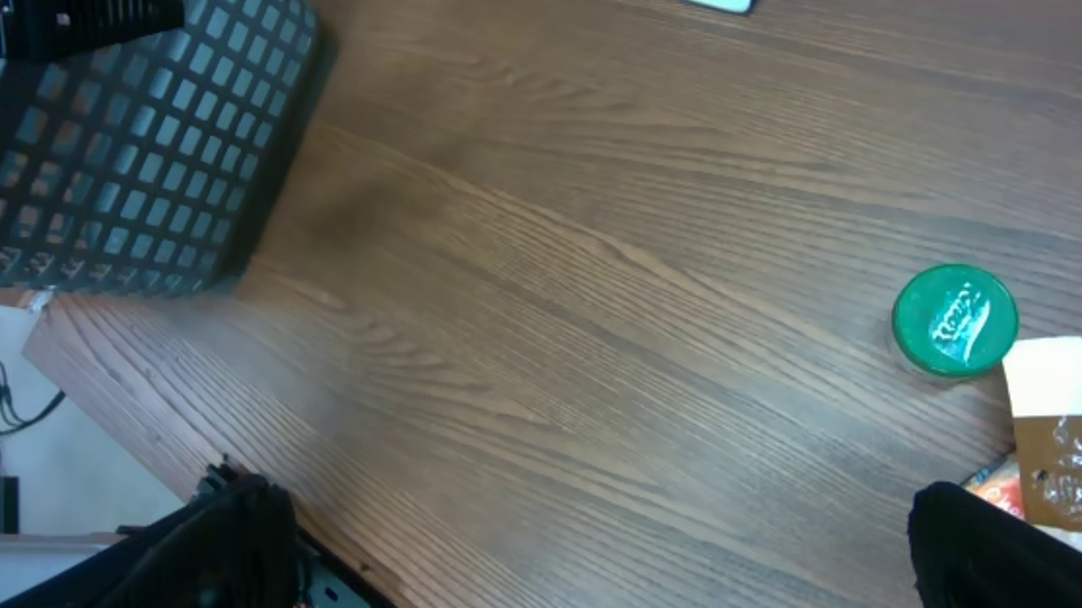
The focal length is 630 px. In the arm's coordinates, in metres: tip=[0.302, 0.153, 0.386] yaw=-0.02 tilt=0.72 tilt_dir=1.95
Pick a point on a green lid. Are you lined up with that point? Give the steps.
Green lid: pixel (956, 313)
Where the gripper would land if lowered vertically: (789, 442)
Error right in the picture: about 0.102 m
Error up in the picture: about 0.076 m
Picture right, in the arm's axes = (cos(yaw), sin(yaw)) = (cos(-0.02), sin(-0.02)) = (1.000, -0.020)
Picture up, in the arm's axes = (-sin(yaw), cos(yaw)) = (0.020, 1.000)
Move = error right * picture right + error up * picture up = 0.102 * (1.000, -0.020) + 0.076 * (0.020, 1.000) = (0.104, 0.074) m
New position = tip + move = (0.302, 0.153) + (0.104, 0.074) = (0.406, 0.227) m
Distance to move = sqrt(0.104^2 + 0.074^2) = 0.128 m
Lined up (within 0.02 m)? 0.128 >= 0.02, so no
